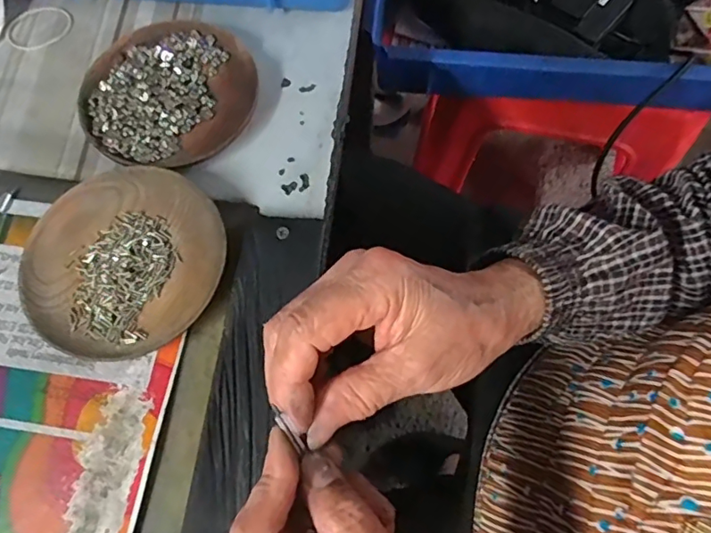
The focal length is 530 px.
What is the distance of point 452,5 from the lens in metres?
0.542

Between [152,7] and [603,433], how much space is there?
0.417 meters

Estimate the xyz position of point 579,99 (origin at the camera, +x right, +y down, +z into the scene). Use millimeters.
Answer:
(230, -172, 540)

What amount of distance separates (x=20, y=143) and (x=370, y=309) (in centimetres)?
29.2

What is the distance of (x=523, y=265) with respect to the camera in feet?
0.881

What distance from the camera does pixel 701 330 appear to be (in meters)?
0.261

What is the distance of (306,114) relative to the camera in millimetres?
354

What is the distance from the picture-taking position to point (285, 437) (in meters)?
0.214

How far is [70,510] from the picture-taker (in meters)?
0.269

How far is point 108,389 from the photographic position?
29.1 cm

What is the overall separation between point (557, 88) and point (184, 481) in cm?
47.8

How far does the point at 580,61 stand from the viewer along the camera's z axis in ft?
1.564

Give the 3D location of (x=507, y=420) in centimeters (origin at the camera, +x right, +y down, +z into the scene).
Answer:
(10.9, 11.1, 38.2)

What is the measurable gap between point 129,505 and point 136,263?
12.9 centimetres

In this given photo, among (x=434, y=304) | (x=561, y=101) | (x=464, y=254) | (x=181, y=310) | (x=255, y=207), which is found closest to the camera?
(x=434, y=304)

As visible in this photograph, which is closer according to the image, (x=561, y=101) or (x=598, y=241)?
(x=598, y=241)

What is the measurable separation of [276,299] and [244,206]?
7.2cm

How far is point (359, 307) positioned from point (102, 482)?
177 mm

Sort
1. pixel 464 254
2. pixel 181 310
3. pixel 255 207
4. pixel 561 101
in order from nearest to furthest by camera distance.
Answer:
pixel 181 310
pixel 255 207
pixel 464 254
pixel 561 101

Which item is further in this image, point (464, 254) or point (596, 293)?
point (464, 254)

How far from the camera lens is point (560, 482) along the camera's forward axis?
0.304 m

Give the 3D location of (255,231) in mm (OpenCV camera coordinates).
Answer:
(-60, -21, 314)

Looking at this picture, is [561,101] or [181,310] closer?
[181,310]
